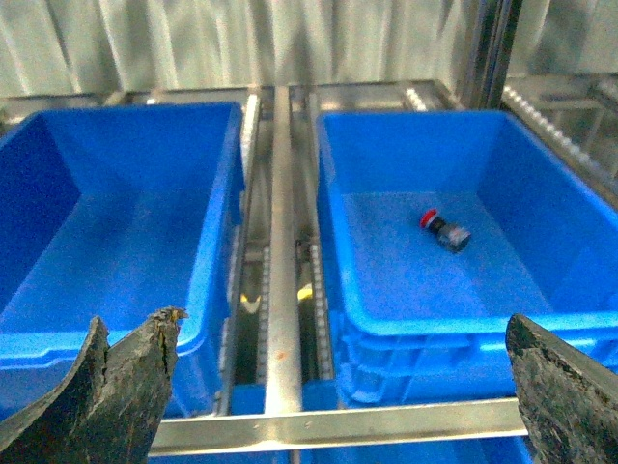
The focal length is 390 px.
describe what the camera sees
Two open blue bins sit side by side on a metal frame, the left one empty and the right one holding a small red and dark grey object, with two dark gripper fingers in the foreground.
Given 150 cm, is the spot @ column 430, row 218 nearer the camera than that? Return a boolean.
true
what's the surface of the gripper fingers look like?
Dark with a fine, grainy texture
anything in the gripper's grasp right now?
No, nothing
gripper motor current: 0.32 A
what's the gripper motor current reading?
0.32 A
